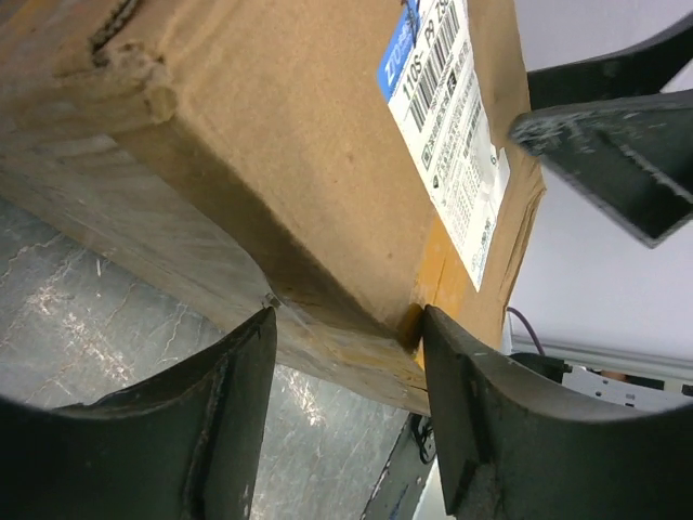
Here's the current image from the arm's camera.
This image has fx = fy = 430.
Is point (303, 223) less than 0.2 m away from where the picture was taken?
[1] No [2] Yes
[2]
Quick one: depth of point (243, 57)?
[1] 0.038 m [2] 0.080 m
[2]
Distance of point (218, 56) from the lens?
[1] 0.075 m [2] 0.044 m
[1]
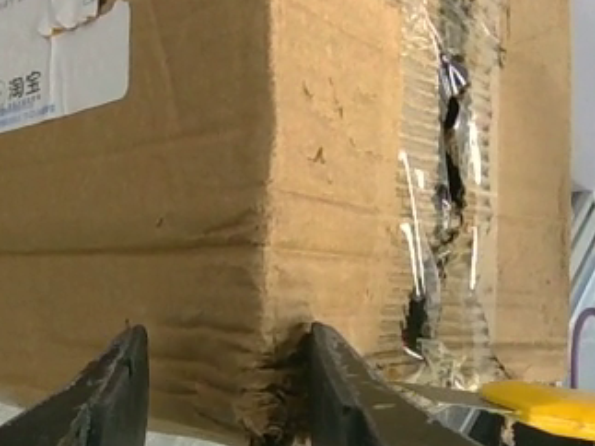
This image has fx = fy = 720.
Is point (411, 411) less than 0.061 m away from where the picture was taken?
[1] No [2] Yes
[1]
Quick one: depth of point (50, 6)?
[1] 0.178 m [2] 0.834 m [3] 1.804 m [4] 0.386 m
[1]
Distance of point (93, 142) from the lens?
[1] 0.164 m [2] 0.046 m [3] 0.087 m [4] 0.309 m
[1]
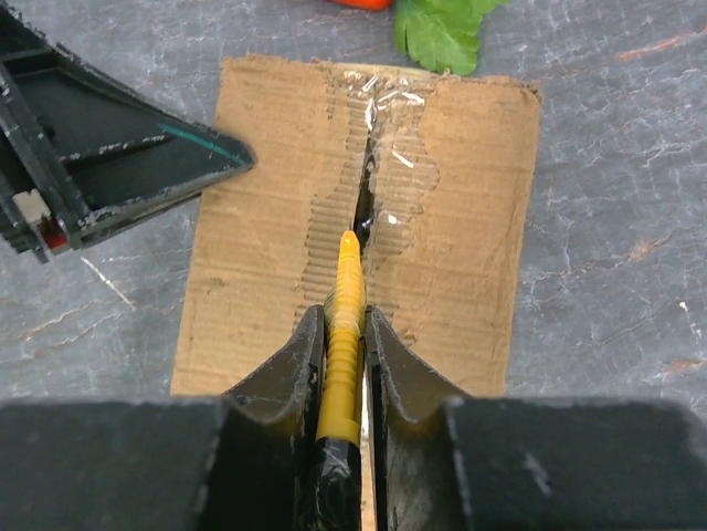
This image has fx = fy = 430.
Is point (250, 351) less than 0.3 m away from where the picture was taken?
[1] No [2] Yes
[2]
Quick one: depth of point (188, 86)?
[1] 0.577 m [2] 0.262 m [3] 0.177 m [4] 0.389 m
[4]
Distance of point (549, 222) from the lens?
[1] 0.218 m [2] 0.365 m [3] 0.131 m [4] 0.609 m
[2]
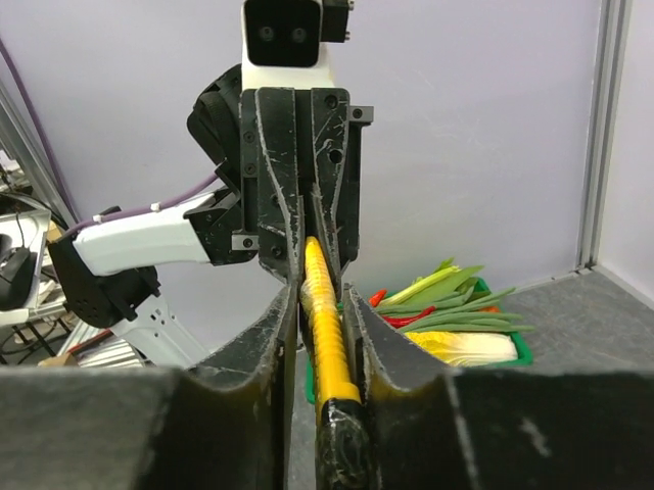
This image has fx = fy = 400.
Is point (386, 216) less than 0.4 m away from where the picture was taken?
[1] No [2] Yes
[1]
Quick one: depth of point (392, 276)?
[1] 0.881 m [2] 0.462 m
[1]
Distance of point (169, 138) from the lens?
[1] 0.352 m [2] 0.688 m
[2]
